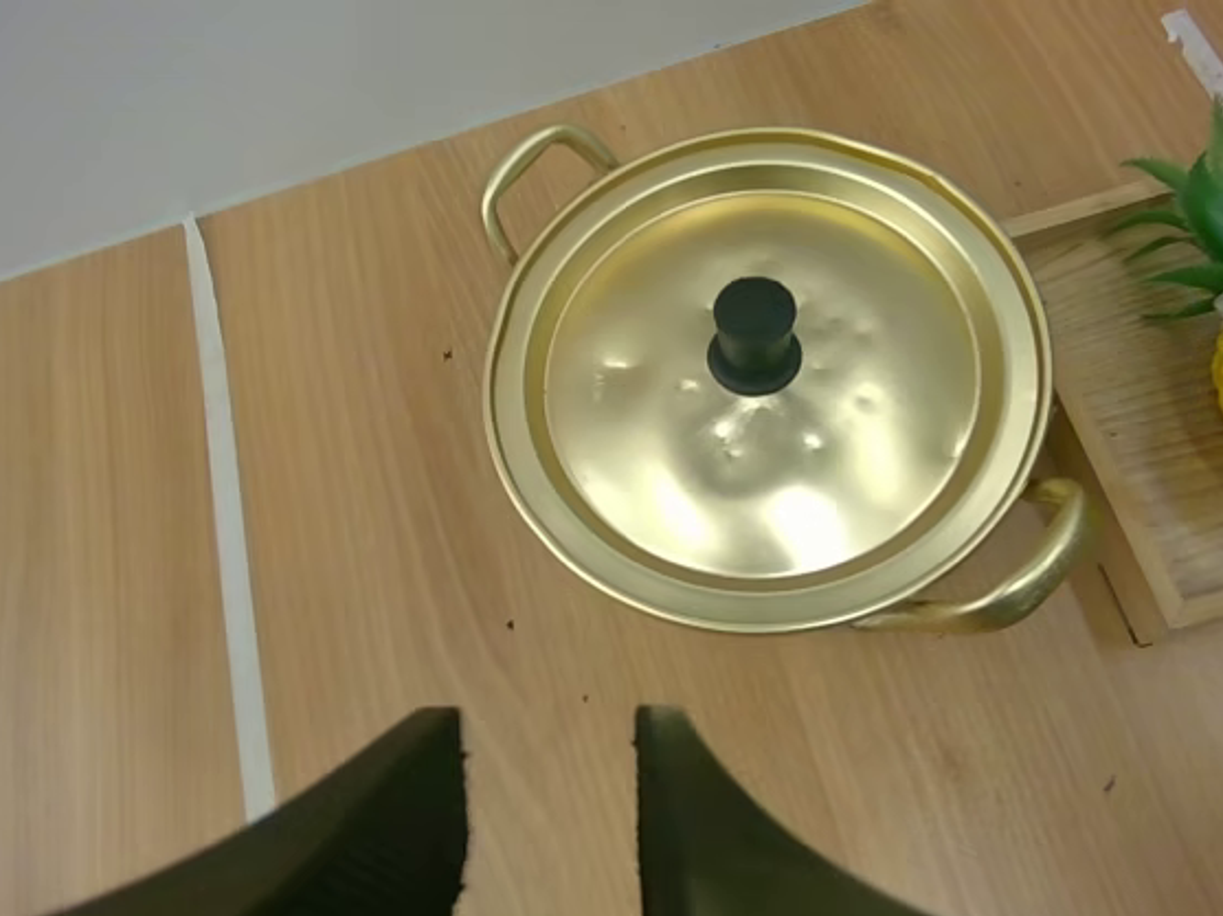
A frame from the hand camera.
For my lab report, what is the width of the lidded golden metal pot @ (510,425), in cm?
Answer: 17.1 centimetres
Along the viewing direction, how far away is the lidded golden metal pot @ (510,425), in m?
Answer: 0.269 metres
